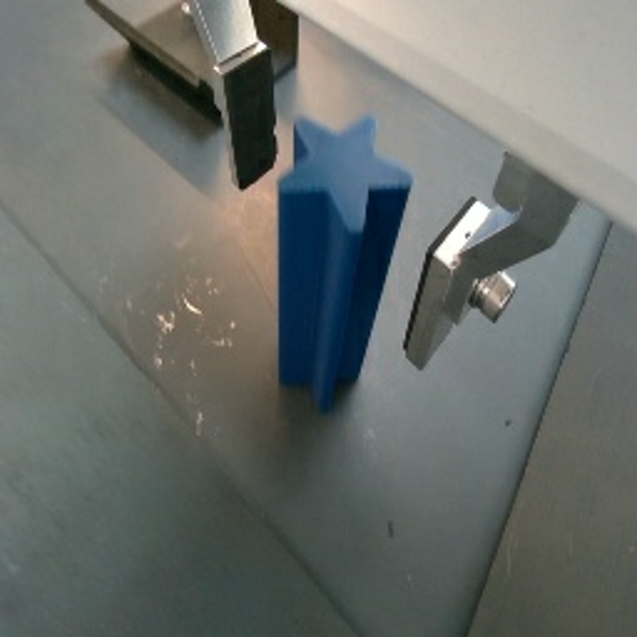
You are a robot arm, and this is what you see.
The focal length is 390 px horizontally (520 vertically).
Query: From the camera's viewpoint, is the spot at (217, 118) closer in than the spot at (240, 446)?
Result: Nope
Query: Say the depth of the spot at (182, 269).
Result: Roughly 22.9 centimeters from the viewpoint.
Query: the spot at (282, 297) further than 10 centimeters from cam
Result: Yep
Query: distance between the spot at (240, 446) and the spot at (282, 297)?
Result: About 6.8 centimeters, straight-line.
Query: Checking: how far is the spot at (217, 118) from the spot at (506, 232)?
Result: Somewhere around 24.9 centimeters.
